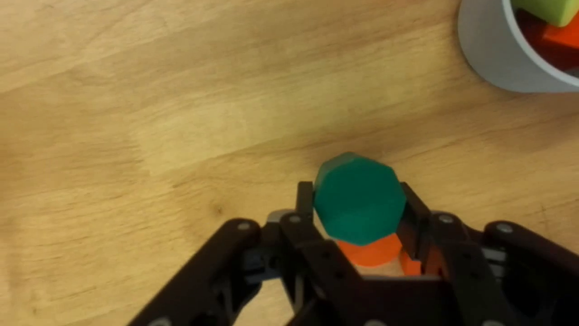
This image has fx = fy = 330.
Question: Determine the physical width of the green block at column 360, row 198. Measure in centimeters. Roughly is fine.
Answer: 4 centimeters

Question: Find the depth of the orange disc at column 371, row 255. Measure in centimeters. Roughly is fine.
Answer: 19 centimeters

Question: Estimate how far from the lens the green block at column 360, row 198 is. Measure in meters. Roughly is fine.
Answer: 0.15 meters

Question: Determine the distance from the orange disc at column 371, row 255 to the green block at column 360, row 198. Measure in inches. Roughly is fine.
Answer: 2 inches

